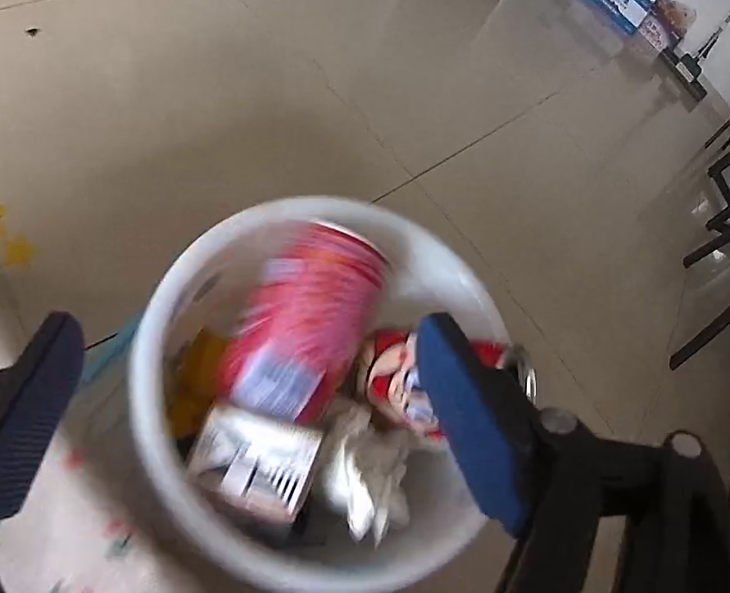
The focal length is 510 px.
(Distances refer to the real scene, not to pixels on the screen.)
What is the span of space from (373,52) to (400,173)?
0.32 meters

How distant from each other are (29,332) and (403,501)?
1.296 ft

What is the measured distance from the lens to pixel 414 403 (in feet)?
0.79

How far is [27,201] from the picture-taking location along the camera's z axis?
0.47 meters

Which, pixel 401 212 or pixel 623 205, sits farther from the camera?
pixel 623 205

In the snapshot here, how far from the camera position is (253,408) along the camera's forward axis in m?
0.20

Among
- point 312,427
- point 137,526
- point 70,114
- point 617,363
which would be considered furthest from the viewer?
point 617,363

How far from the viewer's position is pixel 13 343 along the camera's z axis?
153 mm

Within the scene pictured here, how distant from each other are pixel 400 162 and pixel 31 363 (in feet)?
2.46

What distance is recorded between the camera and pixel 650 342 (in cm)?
90.9

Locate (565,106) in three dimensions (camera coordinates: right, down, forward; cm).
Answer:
(56.5, -47.2, 122.2)

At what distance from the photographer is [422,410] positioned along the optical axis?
24.2 centimetres

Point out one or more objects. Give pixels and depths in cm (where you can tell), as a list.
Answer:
- carton (252, 461): 18.6 cm
- pink-and-red can (310, 320)
- white bin (194, 505): 16.7 cm

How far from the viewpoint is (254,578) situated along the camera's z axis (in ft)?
0.54

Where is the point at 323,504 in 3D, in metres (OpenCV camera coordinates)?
(-0.013, 0.089, 0.201)

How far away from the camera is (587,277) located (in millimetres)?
893

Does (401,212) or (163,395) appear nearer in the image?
(163,395)

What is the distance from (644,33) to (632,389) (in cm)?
257.0
